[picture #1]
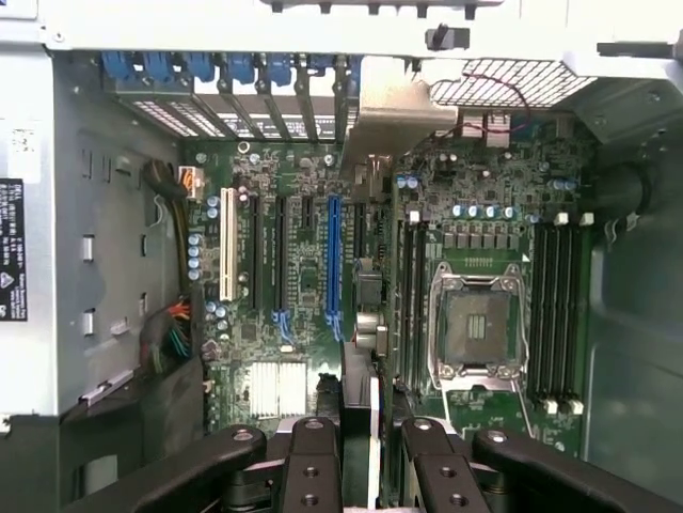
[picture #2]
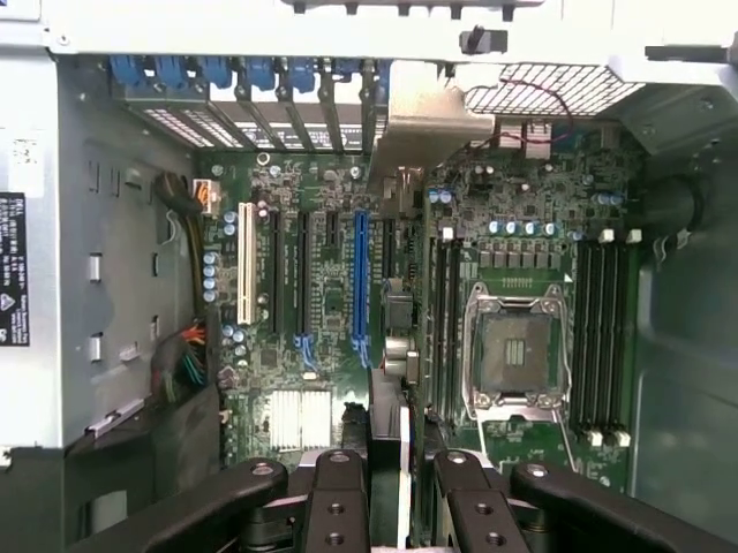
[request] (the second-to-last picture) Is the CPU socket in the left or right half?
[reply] Right
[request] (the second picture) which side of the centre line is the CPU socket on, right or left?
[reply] Right
